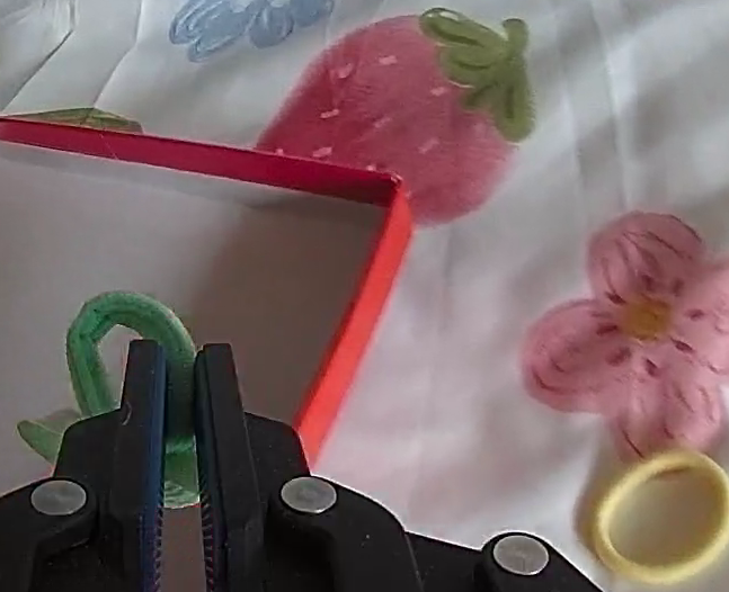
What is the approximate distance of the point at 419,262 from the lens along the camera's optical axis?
226 mm

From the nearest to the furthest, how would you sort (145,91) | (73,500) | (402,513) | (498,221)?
1. (73,500)
2. (402,513)
3. (498,221)
4. (145,91)

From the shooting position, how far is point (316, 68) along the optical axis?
0.915 feet

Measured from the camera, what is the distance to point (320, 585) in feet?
0.241

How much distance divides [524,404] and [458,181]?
3.28 inches

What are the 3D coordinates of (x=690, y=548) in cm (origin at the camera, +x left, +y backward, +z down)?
(-8.7, -15.7, 6.6)

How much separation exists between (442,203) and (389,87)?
5.9cm

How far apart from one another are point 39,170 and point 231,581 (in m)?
0.223

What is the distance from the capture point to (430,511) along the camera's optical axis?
17.7 centimetres

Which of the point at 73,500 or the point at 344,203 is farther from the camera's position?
the point at 344,203

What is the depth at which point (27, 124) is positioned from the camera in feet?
0.793

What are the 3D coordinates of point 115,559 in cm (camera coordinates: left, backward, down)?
(2.6, -7.2, 3.1)

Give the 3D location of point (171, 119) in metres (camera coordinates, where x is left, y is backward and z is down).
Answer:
(0.084, -0.291, -0.078)

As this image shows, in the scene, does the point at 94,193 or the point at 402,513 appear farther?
the point at 94,193

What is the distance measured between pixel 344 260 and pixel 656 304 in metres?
0.094

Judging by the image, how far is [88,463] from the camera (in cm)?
8.6

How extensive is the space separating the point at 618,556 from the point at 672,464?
2.7 cm

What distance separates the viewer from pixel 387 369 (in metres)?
0.205

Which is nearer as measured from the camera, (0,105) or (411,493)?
(411,493)

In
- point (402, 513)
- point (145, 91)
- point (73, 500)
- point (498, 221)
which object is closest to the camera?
point (73, 500)

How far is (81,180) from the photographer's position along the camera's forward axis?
0.785 ft

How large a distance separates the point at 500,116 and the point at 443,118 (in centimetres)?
2.2

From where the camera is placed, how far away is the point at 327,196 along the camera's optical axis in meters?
0.203
